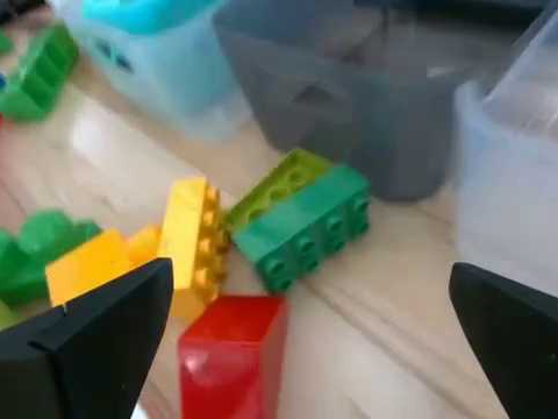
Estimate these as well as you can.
- Depth to the point at (481, 254), please. (Unit: mm) Use a full sentence.
- The distance between the lens and the point at (481, 254) is 174 millimetres.
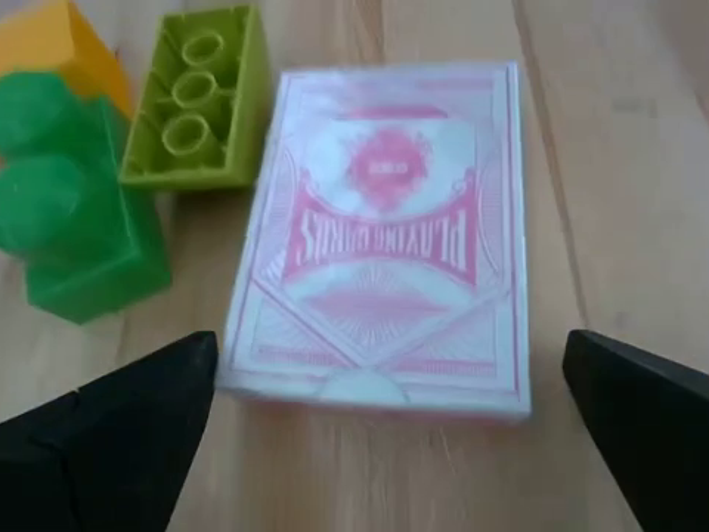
- Depth to the point at (477, 285), please. (Unit: mm) Use a full sentence.
- The distance between the lens and the point at (477, 285) is 105 millimetres.
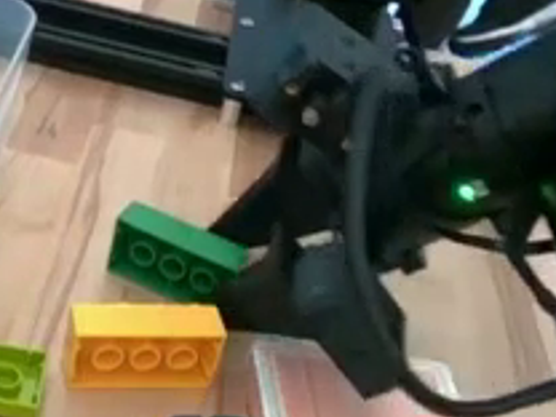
- Depth to the point at (506, 314), please. (Unit: mm) Use a full sentence.
- The distance between the lens and the point at (506, 314) is 485 millimetres.
